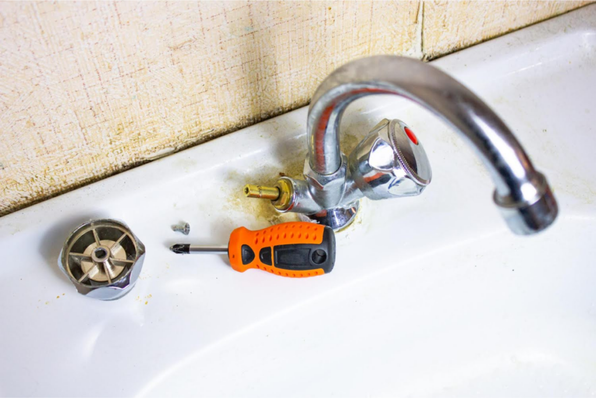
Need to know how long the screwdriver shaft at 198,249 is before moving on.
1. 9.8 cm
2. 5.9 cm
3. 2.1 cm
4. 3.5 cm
4

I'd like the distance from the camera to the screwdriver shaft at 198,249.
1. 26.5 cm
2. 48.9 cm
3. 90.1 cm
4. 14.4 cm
2

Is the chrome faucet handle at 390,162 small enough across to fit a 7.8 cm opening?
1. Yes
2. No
1

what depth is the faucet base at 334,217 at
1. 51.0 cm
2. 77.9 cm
1

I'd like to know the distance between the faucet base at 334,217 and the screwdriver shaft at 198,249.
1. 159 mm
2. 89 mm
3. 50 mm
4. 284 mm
2

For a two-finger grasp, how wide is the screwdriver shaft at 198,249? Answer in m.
0.005 m.

